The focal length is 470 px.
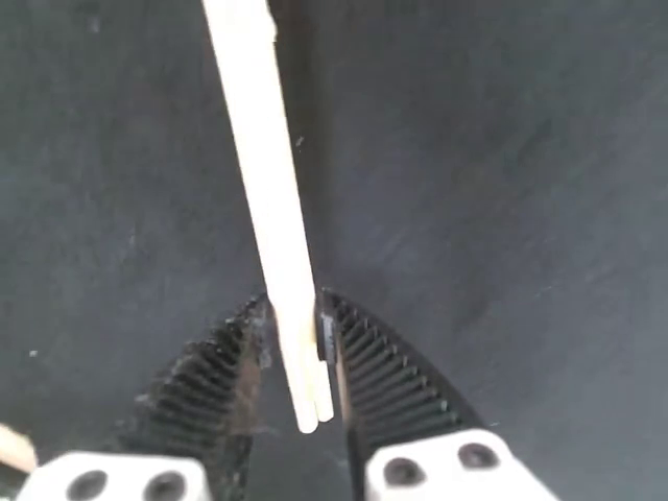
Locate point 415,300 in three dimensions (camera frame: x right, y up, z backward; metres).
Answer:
(0.029, -0.018, -0.155)

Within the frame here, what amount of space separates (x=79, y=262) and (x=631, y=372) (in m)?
0.214

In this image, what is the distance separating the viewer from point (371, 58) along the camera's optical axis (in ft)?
0.408

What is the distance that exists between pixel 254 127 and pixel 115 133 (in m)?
0.036

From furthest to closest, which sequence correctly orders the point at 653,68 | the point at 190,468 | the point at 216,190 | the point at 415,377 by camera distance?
1. the point at 653,68
2. the point at 216,190
3. the point at 415,377
4. the point at 190,468

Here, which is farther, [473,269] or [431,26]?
[473,269]

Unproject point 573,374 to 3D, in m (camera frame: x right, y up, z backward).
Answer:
(0.098, -0.052, -0.191)

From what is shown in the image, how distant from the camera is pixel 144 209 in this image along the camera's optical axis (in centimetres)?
12.0

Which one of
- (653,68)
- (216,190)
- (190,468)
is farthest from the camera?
(653,68)

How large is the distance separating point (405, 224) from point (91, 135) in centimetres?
8.8

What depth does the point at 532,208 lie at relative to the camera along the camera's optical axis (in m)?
0.156

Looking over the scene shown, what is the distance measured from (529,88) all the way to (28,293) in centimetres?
14.8

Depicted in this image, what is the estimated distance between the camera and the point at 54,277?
0.119 meters

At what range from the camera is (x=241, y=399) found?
0.316 ft

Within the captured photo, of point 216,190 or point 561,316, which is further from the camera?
point 561,316

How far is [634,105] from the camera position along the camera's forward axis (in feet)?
0.504

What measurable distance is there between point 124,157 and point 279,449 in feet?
0.342

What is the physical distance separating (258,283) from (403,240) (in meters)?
0.046

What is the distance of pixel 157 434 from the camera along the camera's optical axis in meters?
0.082

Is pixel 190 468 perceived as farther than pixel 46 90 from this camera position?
No

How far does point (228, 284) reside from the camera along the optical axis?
0.133 m

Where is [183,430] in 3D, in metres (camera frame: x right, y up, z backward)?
(-0.026, -0.033, -0.085)

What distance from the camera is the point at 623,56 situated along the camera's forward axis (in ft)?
0.479
